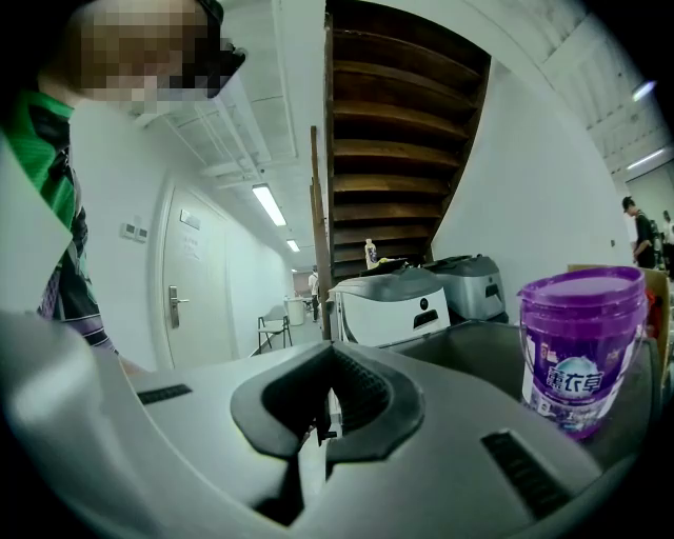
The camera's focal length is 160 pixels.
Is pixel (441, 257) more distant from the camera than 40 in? Yes
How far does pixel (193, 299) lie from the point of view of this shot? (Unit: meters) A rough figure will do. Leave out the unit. 1.21
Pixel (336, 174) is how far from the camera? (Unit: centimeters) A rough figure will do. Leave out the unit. 120
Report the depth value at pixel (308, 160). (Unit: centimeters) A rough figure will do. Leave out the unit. 154
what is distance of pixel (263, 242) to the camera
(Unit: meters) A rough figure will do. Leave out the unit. 3.45
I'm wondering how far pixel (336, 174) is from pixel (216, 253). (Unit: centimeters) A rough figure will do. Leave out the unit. 165
